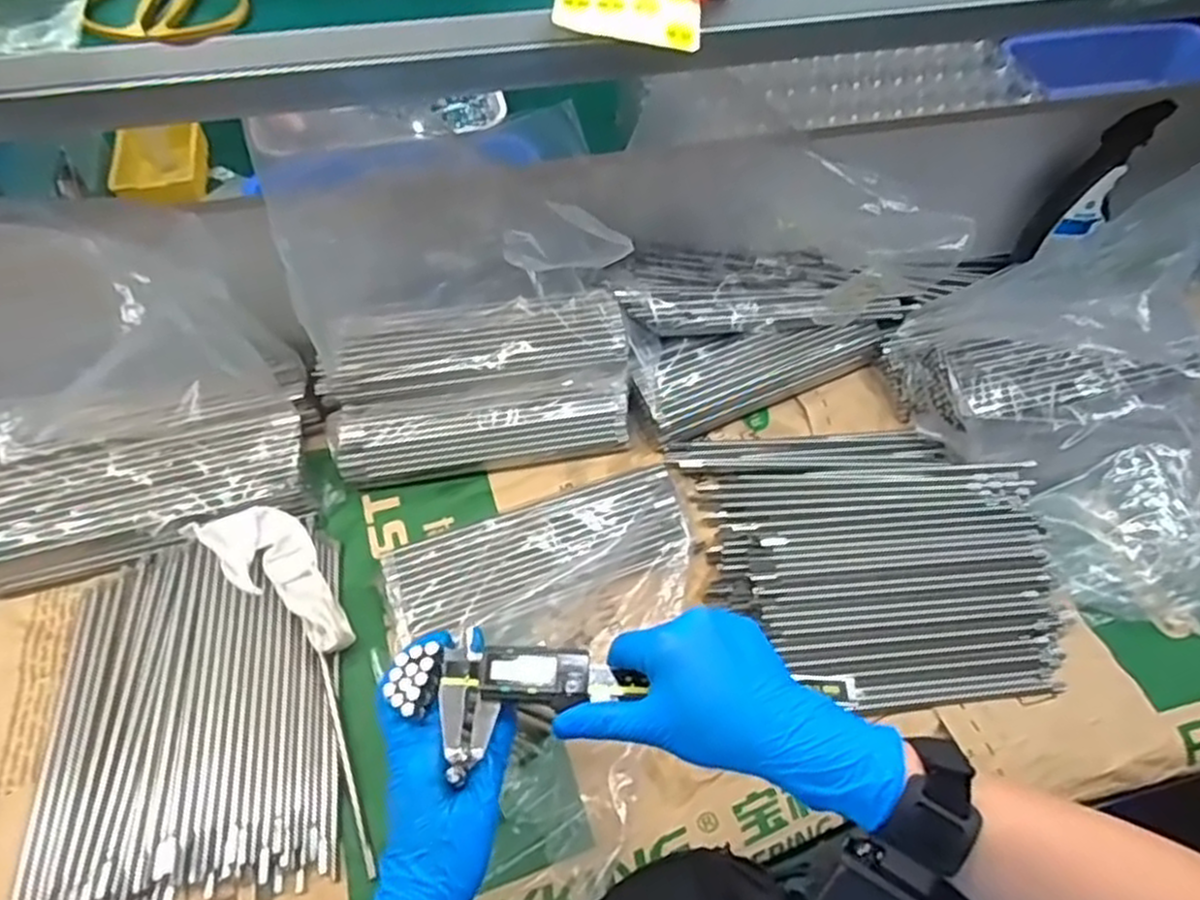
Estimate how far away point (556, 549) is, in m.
0.682
